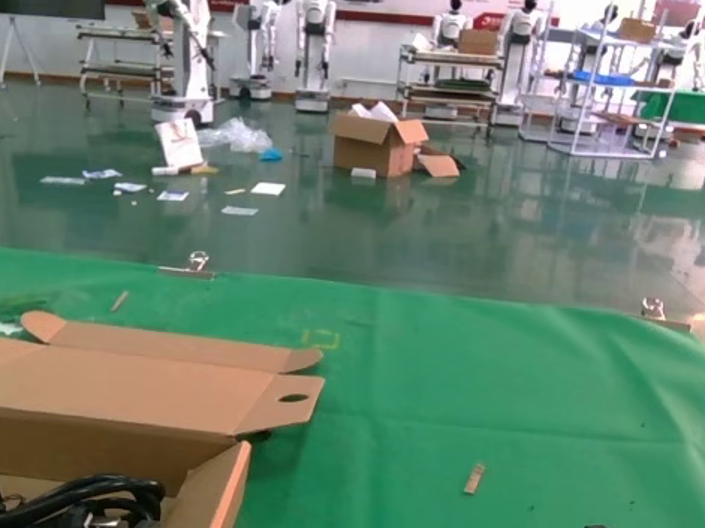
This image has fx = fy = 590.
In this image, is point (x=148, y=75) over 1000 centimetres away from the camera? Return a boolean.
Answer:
False
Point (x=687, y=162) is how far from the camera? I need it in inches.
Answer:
About 211.3 inches.
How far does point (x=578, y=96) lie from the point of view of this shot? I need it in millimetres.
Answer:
The camera is 5500 millimetres from point (x=578, y=96).
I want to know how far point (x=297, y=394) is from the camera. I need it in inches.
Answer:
It's 19.0 inches away.
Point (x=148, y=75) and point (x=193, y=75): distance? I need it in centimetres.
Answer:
It comes to 98.0 centimetres.
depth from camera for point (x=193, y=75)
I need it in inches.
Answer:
I'd say 200.5 inches.
